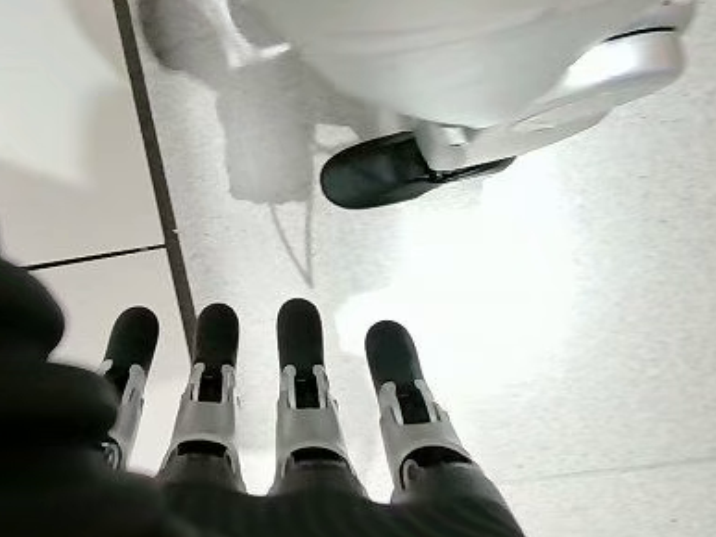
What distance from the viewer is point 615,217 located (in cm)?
58.2

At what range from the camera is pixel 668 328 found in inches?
23.13

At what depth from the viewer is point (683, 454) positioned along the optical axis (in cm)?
59.2

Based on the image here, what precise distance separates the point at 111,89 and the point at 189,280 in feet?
0.703

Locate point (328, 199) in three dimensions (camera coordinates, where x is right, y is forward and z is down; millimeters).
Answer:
(-30, 586, -70)

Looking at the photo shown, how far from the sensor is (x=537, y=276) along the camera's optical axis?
58.6 cm

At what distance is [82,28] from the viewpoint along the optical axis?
0.445 meters

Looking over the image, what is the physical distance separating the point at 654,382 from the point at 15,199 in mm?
546

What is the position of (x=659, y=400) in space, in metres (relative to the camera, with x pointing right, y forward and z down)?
(0.250, 0.590, 0.110)

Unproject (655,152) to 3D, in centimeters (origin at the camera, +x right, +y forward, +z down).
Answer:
(25.5, 58.0, -10.6)

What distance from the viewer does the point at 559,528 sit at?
59.5 centimetres

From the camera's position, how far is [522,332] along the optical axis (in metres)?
0.589

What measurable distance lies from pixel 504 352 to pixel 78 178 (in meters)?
0.412

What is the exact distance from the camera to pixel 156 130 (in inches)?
23.06

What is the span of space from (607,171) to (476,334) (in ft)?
0.615

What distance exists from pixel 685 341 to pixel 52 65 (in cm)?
57.7

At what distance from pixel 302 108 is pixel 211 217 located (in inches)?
5.85

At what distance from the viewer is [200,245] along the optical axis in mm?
594
